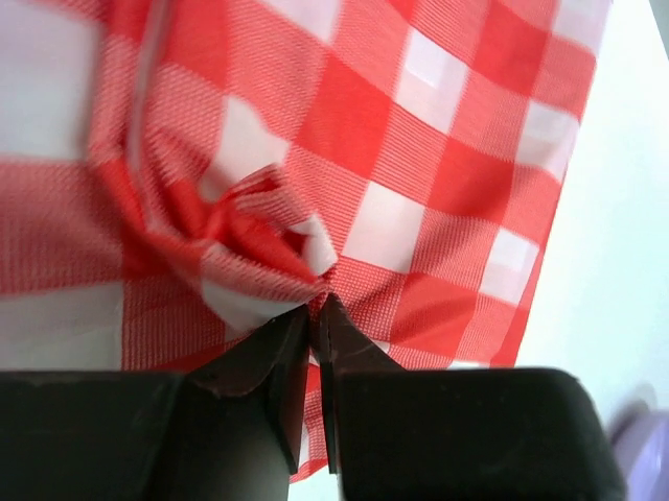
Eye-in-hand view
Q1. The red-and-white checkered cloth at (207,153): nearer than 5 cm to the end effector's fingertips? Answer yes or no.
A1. no

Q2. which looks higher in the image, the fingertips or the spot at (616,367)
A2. the fingertips

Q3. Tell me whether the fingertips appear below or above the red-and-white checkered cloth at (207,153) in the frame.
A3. below

